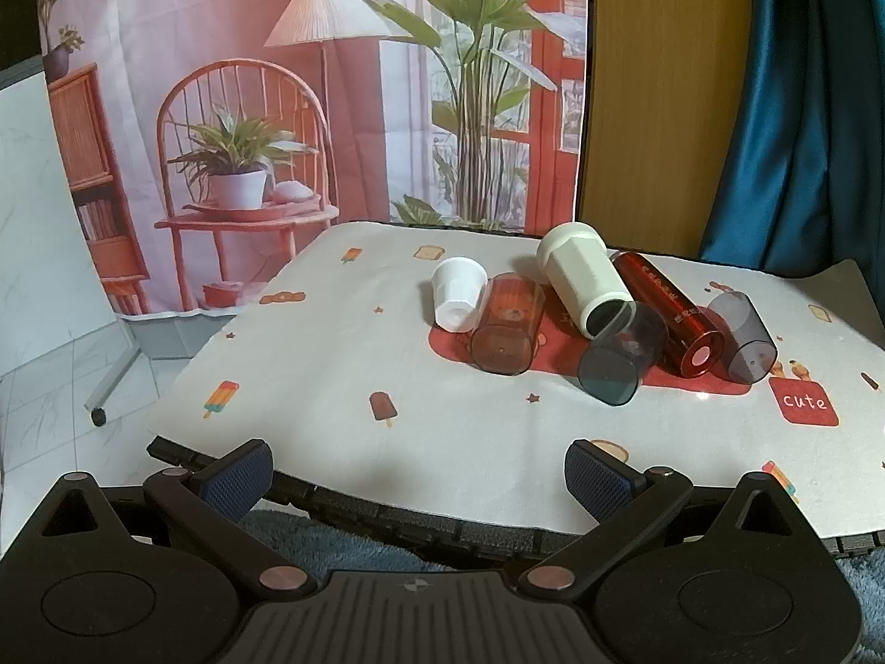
Prompt: How wide is the small white cup at (455, 293) where the fingers would close on it?
a) 6.0 cm
b) 12.5 cm
c) 26.0 cm
d) 54.3 cm
Response: a

Prompt: The blue towel and the cream cup at (586, 280): which one is nearer to the camera?
a) the blue towel
b) the cream cup
Response: a

Prompt: Now determine: the shiny red cup at (672, 314) or the dark blue-grey translucent cup at (623, 359), which is farther from the camera?
a) the shiny red cup
b) the dark blue-grey translucent cup
Response: a

Prompt: How much is the distance from the blue towel at (334, 539) to the purple-grey translucent cup at (745, 338)?
a) 44.1 cm
b) 21.1 cm
Response: a

Prompt: Longest visible extent of the small white cup at (455, 293)?
a) 4.5 cm
b) 2.3 cm
c) 8.7 cm
Response: c

